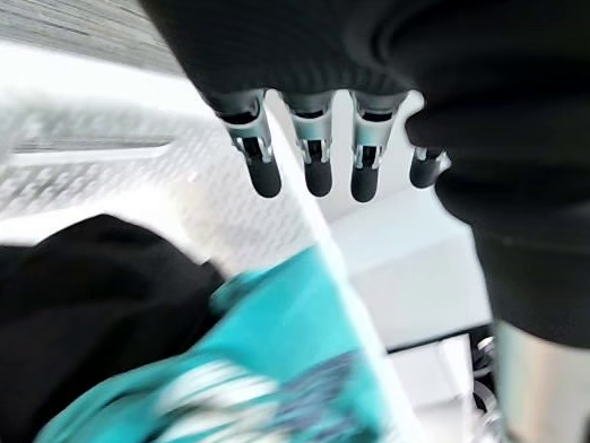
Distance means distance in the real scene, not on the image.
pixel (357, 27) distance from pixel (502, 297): 71 millimetres
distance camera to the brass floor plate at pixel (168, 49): not found
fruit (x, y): not found
